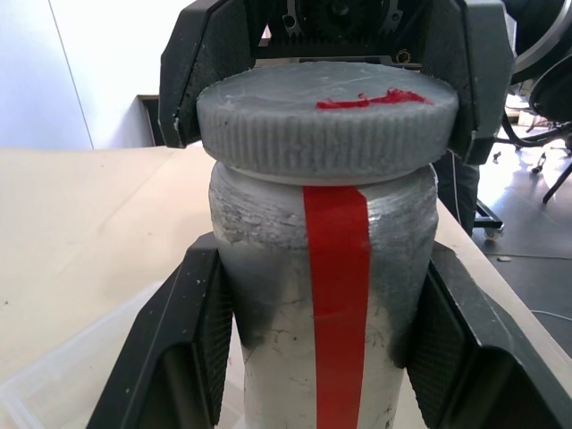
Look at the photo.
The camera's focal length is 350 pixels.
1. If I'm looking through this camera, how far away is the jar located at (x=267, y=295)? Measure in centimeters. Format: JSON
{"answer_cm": 7}
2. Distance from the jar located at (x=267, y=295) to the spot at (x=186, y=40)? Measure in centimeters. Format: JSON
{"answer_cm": 5}
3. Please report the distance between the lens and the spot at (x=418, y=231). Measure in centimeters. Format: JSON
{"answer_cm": 6}
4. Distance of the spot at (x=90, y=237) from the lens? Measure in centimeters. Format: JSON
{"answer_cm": 33}
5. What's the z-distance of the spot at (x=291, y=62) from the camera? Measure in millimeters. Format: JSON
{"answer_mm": 129}
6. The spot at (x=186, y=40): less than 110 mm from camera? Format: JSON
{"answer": true}
